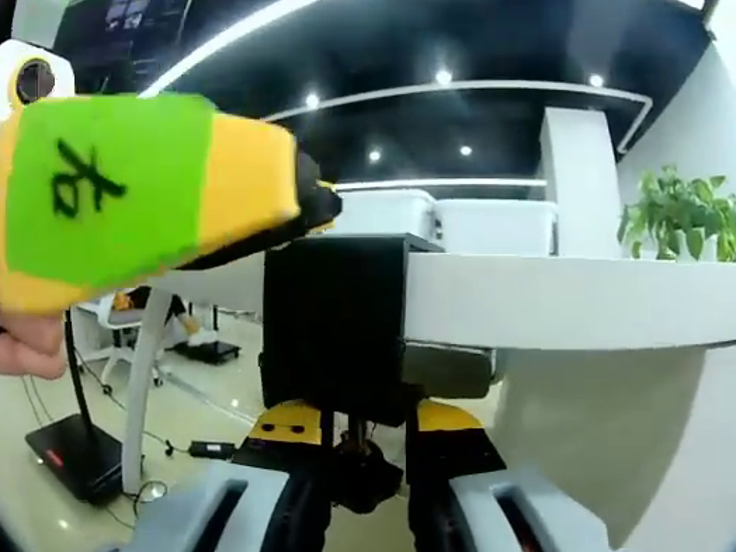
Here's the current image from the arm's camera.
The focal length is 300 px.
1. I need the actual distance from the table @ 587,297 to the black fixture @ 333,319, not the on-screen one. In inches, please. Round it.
3 inches
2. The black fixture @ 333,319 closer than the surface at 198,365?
yes
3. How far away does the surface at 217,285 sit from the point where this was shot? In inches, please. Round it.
5 inches
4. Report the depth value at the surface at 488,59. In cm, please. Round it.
223 centimeters
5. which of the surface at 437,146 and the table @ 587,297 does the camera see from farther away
the surface at 437,146
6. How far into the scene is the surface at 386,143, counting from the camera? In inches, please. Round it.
171 inches
